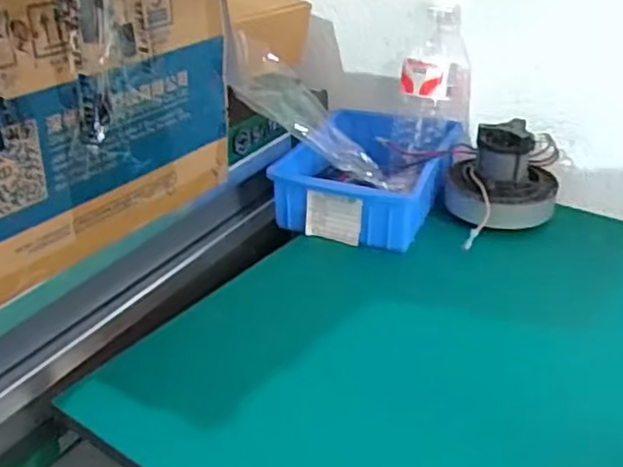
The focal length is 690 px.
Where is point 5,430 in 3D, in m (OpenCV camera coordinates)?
(-0.266, 0.171, 0.587)

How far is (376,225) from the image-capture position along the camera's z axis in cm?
76.7

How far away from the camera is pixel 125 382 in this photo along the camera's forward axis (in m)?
0.571

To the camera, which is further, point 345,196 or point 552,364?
point 345,196

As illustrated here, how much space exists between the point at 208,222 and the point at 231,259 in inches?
2.09

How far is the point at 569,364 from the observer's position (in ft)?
2.100

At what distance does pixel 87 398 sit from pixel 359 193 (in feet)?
1.195

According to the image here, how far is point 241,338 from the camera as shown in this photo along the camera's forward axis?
0.632 meters

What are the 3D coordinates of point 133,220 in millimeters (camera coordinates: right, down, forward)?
(-141, -11, 538)

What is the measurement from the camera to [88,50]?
0.446m

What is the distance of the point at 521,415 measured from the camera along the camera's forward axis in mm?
614

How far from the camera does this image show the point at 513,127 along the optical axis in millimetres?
800

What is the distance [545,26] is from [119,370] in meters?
0.611

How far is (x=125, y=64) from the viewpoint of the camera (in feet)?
1.555

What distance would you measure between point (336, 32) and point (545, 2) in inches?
11.39

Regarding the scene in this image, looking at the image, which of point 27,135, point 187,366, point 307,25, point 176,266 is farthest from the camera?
point 307,25

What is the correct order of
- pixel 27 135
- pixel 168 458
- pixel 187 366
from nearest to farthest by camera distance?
pixel 27 135 < pixel 168 458 < pixel 187 366

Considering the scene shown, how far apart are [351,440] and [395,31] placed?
555 mm

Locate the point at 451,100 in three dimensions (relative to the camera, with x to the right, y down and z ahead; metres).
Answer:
(0.173, -0.166, 0.867)

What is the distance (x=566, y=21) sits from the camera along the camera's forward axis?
2.630ft

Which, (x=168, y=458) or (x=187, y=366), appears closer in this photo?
(x=168, y=458)

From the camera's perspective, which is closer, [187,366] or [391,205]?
[187,366]

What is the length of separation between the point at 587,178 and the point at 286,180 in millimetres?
366
